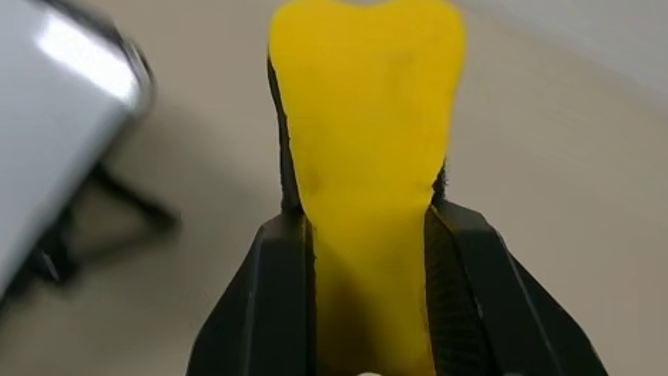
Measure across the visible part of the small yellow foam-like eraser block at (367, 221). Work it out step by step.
Physical size ≈ 6.4 cm
Opposite edges: (367, 6), (367, 371)
Size in the image = 371 − 6 = 365 px
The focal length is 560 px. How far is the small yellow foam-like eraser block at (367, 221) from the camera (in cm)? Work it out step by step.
Depth = focal length × physical size ÷ size in the image = 560 × 6.4 ÷ 365 = 9.8 cm
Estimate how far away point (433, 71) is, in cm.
10.0
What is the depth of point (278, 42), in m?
0.101
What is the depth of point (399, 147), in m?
0.096
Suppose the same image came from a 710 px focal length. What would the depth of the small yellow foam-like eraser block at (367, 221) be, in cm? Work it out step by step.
Depth = focal length × physical size ÷ size in the image = 710 × 6.4 ÷ 365 = 12.4 cm
